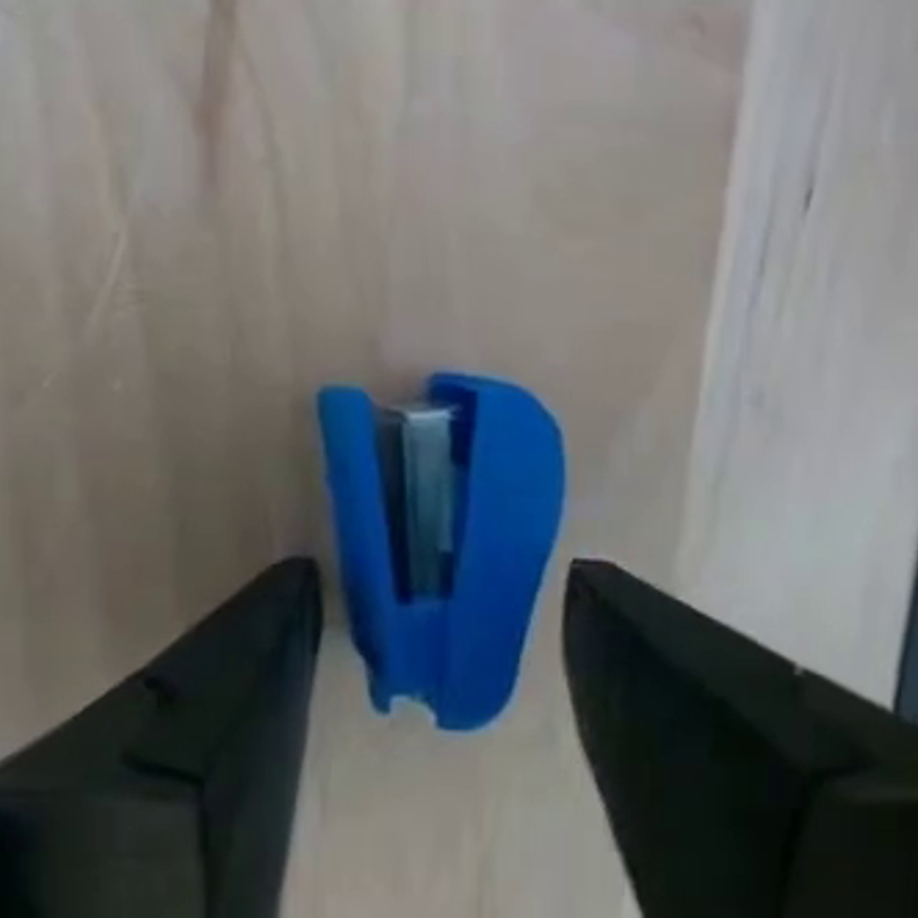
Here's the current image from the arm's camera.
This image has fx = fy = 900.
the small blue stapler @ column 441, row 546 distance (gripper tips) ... 0.03m
